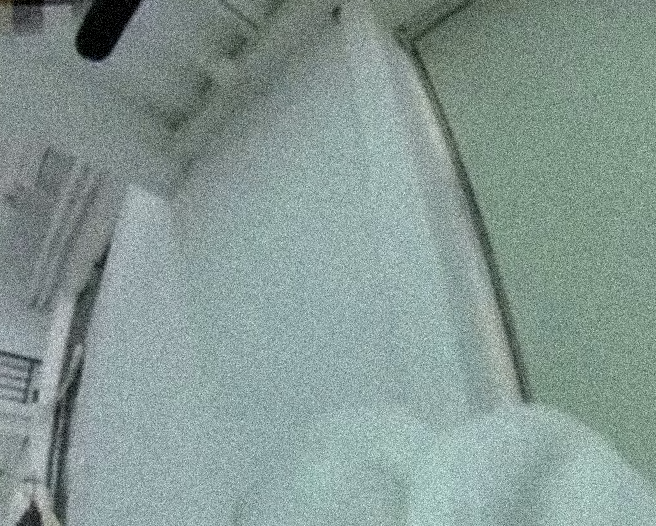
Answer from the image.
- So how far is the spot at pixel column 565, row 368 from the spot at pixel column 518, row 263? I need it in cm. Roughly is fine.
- Straight-line distance, the spot at pixel column 565, row 368 to the spot at pixel column 518, row 263: 21 cm.
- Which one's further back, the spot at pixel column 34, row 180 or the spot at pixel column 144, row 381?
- Looking at the spot at pixel column 34, row 180 and the spot at pixel column 144, row 381, the one further back is the spot at pixel column 34, row 180.
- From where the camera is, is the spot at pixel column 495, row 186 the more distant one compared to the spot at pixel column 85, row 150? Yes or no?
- no
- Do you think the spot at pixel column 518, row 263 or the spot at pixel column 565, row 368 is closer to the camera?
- Weighing the spot at pixel column 518, row 263 against the spot at pixel column 565, row 368 for camera distance, the nearer is the spot at pixel column 565, row 368.
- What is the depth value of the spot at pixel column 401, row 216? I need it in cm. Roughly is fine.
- The spot at pixel column 401, row 216 sits 64 cm from the camera.
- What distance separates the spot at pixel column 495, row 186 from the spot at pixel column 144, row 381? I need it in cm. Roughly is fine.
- The spot at pixel column 144, row 381 lies at a distance from the spot at pixel column 495, row 186 of about 129 cm.
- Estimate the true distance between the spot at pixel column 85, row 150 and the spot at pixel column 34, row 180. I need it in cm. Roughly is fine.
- Straight-line distance, the spot at pixel column 85, row 150 to the spot at pixel column 34, row 180: 411 cm.
